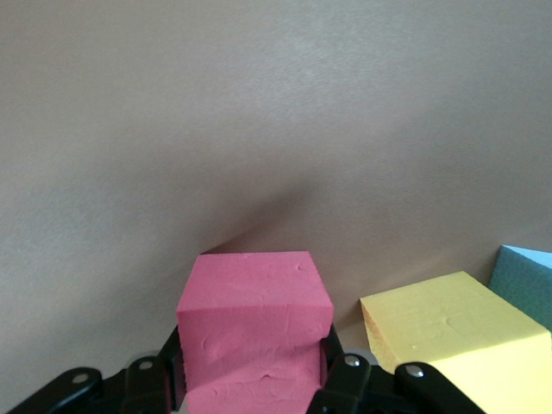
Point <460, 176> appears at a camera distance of 175 mm.
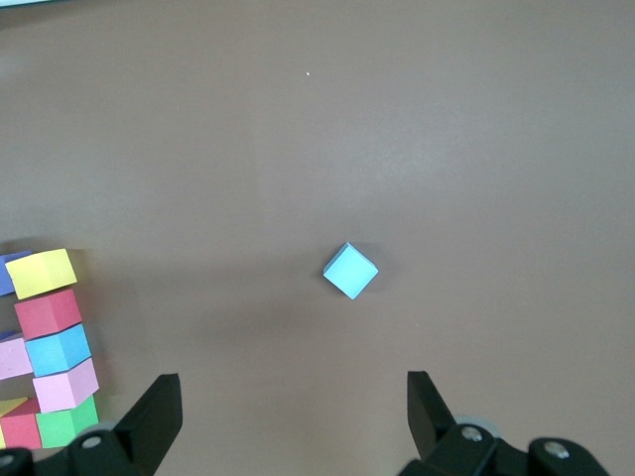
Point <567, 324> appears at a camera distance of 637 mm.
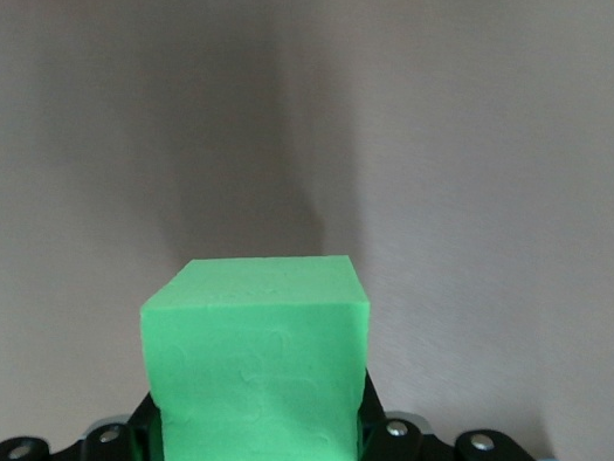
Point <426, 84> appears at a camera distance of 206 mm.
